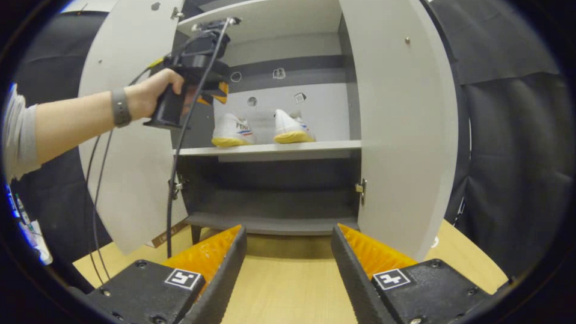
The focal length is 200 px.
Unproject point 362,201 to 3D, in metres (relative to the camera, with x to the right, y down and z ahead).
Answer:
(0.150, 0.090, 0.360)

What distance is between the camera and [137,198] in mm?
325

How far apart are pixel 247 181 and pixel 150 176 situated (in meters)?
0.372

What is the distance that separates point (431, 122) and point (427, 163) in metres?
0.040

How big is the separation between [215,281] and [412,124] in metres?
0.209

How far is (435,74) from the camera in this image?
10.0 cm

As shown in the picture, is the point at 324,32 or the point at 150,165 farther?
the point at 324,32

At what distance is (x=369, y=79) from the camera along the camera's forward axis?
263 millimetres

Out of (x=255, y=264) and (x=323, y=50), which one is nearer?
(x=255, y=264)

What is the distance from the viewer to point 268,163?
66.6cm

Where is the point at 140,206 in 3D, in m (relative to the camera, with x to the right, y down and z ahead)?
(-0.332, 0.119, 0.333)

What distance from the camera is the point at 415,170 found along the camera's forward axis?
0.158 metres

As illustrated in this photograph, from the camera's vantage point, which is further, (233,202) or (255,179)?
(255,179)

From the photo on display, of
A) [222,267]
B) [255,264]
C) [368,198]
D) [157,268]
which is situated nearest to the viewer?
[157,268]

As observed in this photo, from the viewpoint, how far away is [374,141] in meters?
0.285

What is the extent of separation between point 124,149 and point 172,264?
0.363 metres

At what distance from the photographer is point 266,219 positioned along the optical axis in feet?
1.501

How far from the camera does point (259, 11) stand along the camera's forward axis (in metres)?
0.401

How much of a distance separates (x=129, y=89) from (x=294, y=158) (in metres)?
0.538

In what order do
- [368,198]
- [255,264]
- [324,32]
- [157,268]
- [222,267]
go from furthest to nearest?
[324,32], [255,264], [368,198], [222,267], [157,268]

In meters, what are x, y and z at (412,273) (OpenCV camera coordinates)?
(0.060, 0.062, 0.063)

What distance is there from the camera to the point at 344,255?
11.0 cm

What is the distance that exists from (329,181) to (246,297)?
47.9 cm
